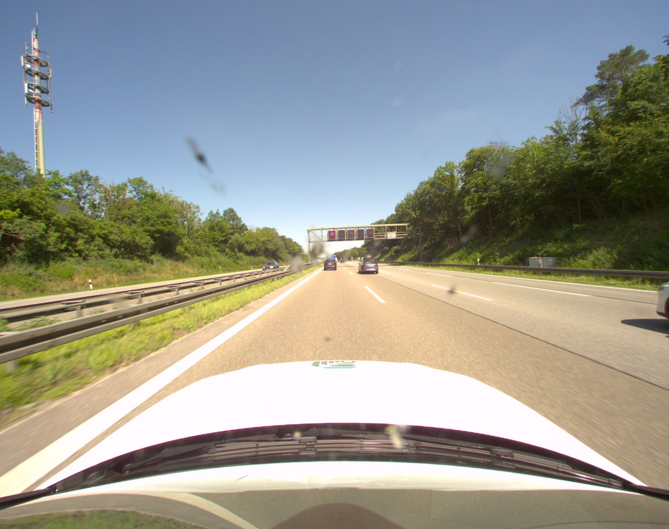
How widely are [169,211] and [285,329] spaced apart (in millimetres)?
51596

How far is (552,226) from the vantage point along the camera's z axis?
29.3 meters

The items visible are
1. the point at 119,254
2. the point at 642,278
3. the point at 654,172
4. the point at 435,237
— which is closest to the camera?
the point at 642,278

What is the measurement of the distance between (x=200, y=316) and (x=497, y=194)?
40.6 m

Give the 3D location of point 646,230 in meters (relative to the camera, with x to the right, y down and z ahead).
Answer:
(20.88, -2.27, 18.50)

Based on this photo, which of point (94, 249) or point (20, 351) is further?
point (94, 249)

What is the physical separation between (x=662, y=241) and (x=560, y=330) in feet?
57.4

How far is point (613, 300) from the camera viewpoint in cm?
888

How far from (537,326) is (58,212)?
4581 centimetres

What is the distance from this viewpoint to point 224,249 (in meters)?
75.5

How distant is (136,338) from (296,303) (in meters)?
5.20

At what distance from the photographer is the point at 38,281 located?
929 inches

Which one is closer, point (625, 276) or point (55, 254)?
point (625, 276)

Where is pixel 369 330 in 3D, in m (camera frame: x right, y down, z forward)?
(0.72, 1.37, 5.74)

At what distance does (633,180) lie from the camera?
2064 cm

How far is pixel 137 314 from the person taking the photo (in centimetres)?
512

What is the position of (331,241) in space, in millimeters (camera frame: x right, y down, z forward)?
(-681, -4711, 55187)

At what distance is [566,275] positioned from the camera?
19.4 m

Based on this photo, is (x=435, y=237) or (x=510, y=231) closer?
(x=510, y=231)

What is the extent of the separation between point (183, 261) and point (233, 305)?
5024cm

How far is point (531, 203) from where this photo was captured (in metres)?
27.3

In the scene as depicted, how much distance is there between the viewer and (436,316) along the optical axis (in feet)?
23.1

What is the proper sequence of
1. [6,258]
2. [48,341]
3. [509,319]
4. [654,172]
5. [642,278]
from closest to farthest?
[48,341] < [509,319] < [642,278] < [654,172] < [6,258]
